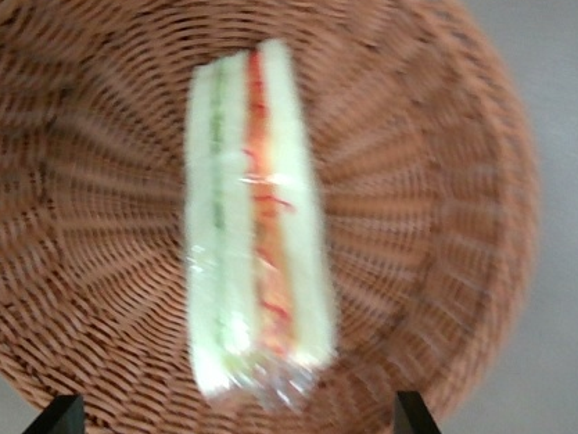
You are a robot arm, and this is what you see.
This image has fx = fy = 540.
Prompt: Ignoring how they appear in the image, which is smaller: the basket seen at x=18, y=124 or the sandwich?
Response: the sandwich

Prompt: To end up at the basket seen at x=18, y=124, should the sandwich be nudged left or right?
Response: left

Prompt: Tell me whether the sandwich needs to go down or up in the image to reach the basket seen at x=18, y=124.
Response: up

